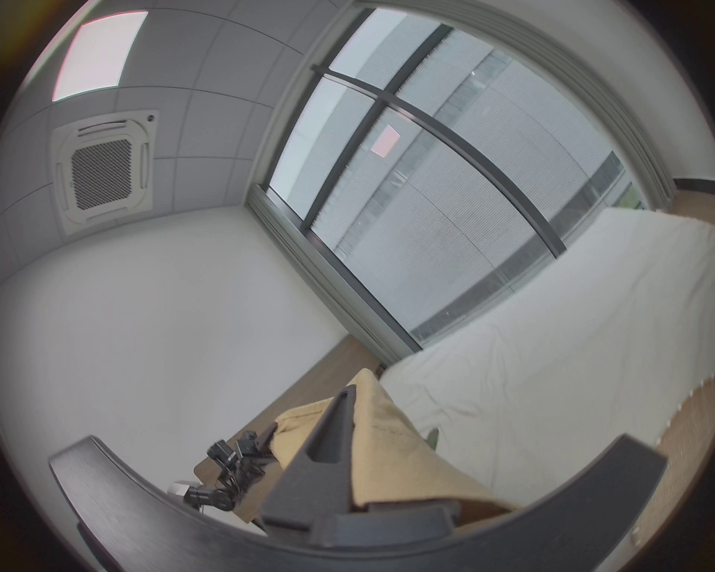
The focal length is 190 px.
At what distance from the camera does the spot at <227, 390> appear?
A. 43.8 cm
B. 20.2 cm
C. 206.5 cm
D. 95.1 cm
D

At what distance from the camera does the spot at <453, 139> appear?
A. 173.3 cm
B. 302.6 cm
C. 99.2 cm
C

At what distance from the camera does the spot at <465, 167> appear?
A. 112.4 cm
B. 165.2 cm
A

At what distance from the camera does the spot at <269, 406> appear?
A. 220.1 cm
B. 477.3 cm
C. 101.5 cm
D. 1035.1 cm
C

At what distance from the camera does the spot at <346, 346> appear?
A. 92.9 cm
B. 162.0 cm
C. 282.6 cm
B

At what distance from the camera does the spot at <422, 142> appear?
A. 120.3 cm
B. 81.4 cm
A

